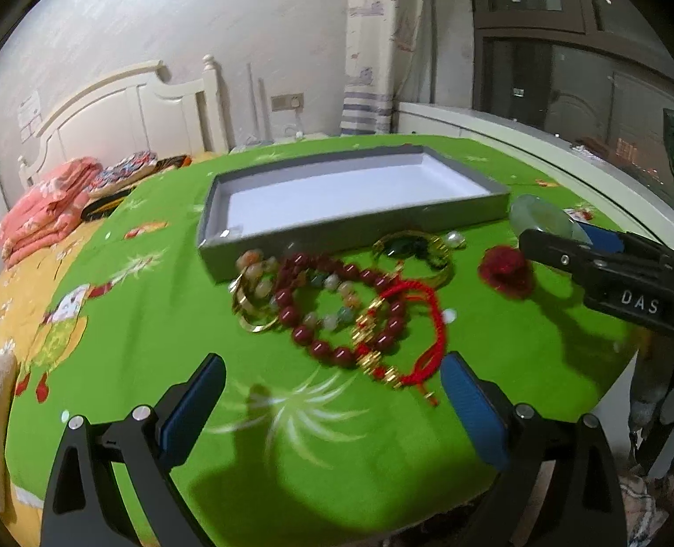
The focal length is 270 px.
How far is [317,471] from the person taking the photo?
92 millimetres

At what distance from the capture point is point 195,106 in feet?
3.433

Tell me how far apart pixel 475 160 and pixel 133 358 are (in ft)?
1.746

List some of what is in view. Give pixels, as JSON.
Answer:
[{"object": "beaded bracelets", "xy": [335, 317]}]

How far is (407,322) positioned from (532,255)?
0.092 m

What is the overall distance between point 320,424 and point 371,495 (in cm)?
4.1

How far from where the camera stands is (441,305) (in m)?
0.161

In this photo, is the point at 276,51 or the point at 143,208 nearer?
the point at 143,208

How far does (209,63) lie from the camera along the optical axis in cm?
92.4

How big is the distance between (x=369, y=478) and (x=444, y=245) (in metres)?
0.166

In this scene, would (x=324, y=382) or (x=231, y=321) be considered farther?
(x=231, y=321)

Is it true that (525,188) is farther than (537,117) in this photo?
No

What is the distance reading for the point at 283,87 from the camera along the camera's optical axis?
115.1 cm

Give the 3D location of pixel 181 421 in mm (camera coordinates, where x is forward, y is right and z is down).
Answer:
(66, -50, 47)

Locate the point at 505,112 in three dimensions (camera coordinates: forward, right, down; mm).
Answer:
(843, 722, -694)

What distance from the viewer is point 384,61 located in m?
0.755

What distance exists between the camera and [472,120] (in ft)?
1.814

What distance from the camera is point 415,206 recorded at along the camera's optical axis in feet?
0.647
